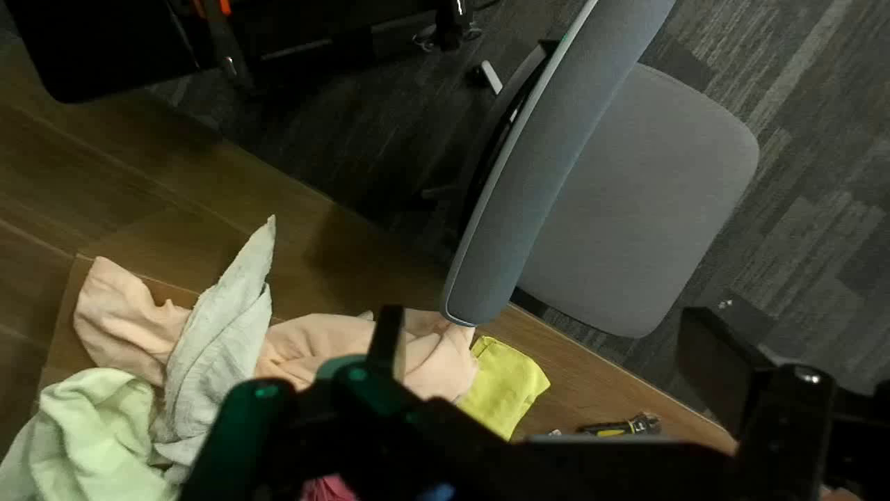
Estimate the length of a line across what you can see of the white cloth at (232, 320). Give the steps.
Physical size ≈ 28.0 cm
Opposite edges: (166, 459), (275, 233)
Apparent size = √((275 − 166)² + (459 − 233)²) = 251 px
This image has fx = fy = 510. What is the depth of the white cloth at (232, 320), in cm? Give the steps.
Depth = focal length × physical size / apparent size = 510 × 28.0 / 251 = 56.9 cm
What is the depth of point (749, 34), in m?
1.566
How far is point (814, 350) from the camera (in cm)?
187.1
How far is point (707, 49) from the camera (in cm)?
156.7
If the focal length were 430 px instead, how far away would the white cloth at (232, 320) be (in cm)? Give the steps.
Depth = focal length × physical size / apparent size = 430 × 28.0 / 251 = 48.0 cm
